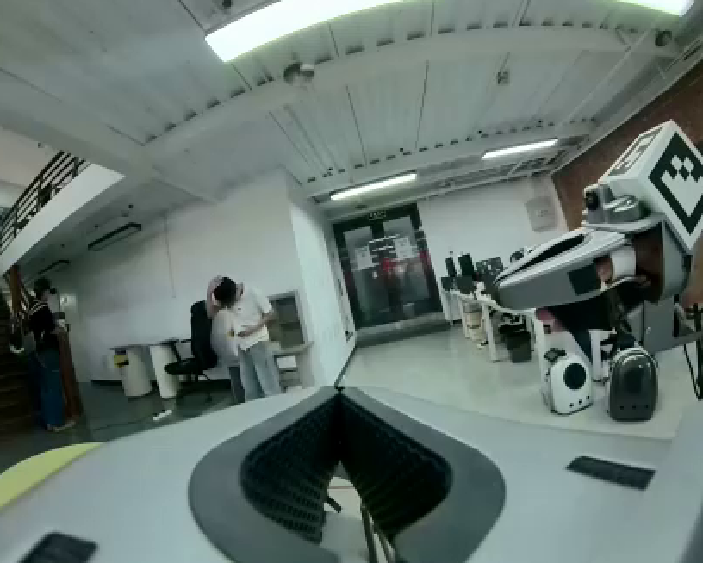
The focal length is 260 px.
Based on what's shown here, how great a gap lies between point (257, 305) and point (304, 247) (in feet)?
3.79

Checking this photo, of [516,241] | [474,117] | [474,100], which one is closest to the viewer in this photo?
[474,100]

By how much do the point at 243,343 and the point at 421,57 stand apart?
9.258 ft

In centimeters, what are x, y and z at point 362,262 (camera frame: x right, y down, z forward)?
(22.0, -37.2, 509.6)

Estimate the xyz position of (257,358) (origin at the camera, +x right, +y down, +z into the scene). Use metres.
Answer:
(-0.878, 0.742, 2.339)

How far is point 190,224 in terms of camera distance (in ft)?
10.51

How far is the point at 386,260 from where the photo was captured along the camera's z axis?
5032 millimetres

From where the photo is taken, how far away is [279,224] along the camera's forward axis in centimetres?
298.4

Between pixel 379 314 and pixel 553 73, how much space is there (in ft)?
15.05

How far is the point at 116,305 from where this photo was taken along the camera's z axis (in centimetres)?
343.8

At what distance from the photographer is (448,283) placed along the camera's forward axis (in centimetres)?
464.2

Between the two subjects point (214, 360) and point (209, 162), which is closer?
point (209, 162)

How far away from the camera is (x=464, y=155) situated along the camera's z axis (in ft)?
11.23

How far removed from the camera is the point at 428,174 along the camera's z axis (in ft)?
13.86

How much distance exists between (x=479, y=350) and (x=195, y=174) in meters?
4.24

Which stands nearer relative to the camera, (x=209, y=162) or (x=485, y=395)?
(x=485, y=395)

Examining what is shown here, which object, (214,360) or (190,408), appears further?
(214,360)

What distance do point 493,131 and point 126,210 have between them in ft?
17.80

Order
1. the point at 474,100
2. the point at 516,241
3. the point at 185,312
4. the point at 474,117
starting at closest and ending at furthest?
the point at 474,100
the point at 474,117
the point at 185,312
the point at 516,241

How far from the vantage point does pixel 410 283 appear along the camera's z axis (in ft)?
16.31

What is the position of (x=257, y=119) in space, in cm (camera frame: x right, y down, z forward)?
(-86.8, -148.8, 204.5)

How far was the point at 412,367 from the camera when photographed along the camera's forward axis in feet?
11.09

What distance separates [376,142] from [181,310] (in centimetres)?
346.2
